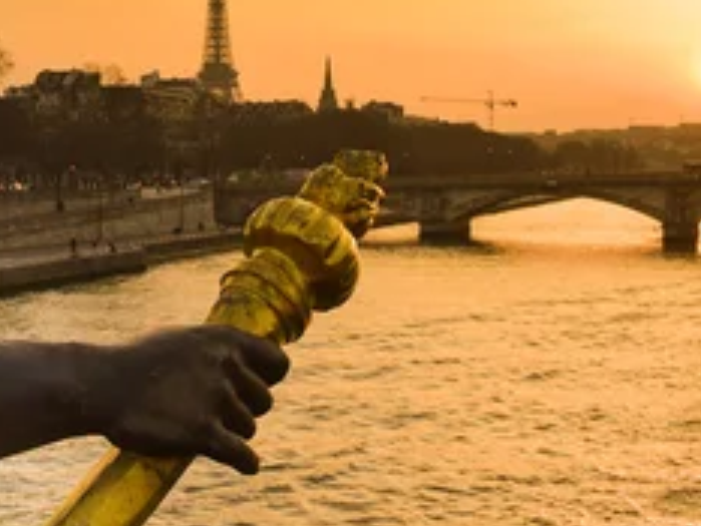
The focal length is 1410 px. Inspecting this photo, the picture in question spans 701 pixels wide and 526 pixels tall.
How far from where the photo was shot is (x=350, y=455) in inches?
624

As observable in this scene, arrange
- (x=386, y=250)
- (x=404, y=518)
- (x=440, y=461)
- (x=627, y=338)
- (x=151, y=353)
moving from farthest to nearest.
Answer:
1. (x=386, y=250)
2. (x=627, y=338)
3. (x=440, y=461)
4. (x=404, y=518)
5. (x=151, y=353)

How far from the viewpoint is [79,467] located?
14461 millimetres

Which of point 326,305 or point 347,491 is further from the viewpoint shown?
point 347,491

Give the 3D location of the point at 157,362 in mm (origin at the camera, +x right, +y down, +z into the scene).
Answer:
(-212, 110, 1557)

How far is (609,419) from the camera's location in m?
19.2

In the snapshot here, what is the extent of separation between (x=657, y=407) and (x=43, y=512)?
34.3ft

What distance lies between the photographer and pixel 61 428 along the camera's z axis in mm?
1476

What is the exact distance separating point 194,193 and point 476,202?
460 inches

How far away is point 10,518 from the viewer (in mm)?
12430

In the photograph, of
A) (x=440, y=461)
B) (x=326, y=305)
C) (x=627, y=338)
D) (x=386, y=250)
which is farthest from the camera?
(x=386, y=250)

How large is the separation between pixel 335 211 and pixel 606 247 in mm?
56186

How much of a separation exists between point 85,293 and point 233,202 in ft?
79.1

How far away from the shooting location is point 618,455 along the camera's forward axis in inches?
670

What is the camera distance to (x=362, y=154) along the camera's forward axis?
2248 millimetres

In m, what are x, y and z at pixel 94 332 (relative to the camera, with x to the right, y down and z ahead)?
(-4.77, 1.31, 26.19)

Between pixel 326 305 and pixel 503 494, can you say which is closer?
pixel 326 305

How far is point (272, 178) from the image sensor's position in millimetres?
63977

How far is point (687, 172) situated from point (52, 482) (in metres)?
52.4

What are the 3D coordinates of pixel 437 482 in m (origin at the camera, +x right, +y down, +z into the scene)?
(0.86, 2.23, 14.88)

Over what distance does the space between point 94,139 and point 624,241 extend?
24138 mm

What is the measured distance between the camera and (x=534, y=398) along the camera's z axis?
20527 mm

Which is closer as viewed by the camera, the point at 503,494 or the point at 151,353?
the point at 151,353
